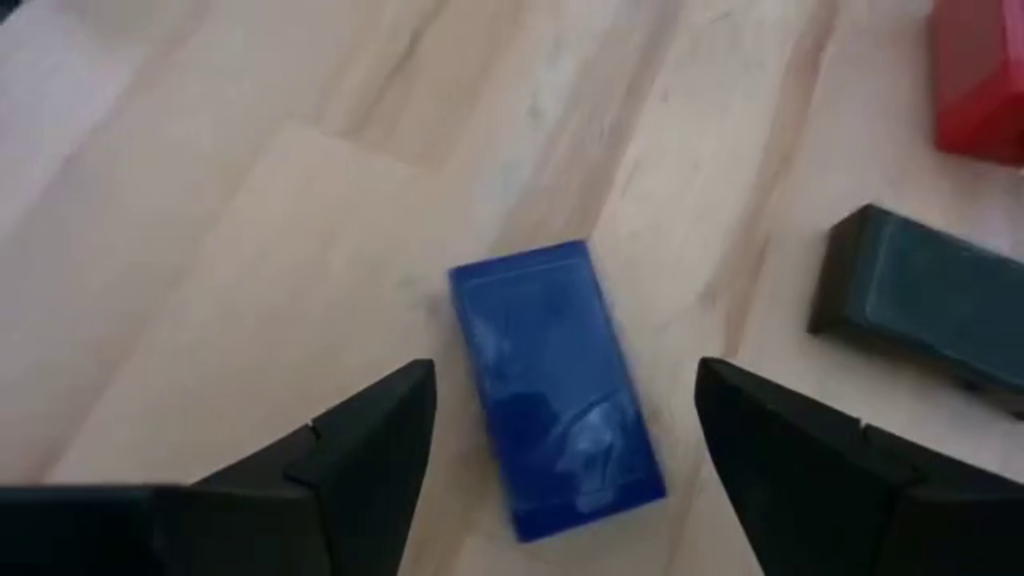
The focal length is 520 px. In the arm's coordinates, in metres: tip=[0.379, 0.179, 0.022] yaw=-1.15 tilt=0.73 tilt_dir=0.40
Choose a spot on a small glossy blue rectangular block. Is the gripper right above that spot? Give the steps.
Small glossy blue rectangular block: at (557, 389)
Spot straight below the gripper: (564, 376)
Error right in the picture ~ -0.001 m
Error up in the picture ~ -0.003 m
Picture right, in the arm's axes = (cos(yaw), sin(yaw)) = (cos(-1.15), sin(-1.15)) = (0.408, -0.913)
Picture up, in the arm's axes = (-sin(yaw), cos(yaw)) = (0.913, 0.408)
Move = error right * picture right + error up * picture up = -0.001 * (0.408, -0.913) + (-0.003) * (0.913, 0.408) = (-0.003, 0.000) m
Target = tip + move = (0.379, 0.179) + (-0.003, 0.000) = (0.376, 0.179) m
Distance to move = sqrt((-0.003)**2 + 0.000**2) = 0.003 m
Lined up (within 0.02 m)? 0.003 < 0.02, so yes
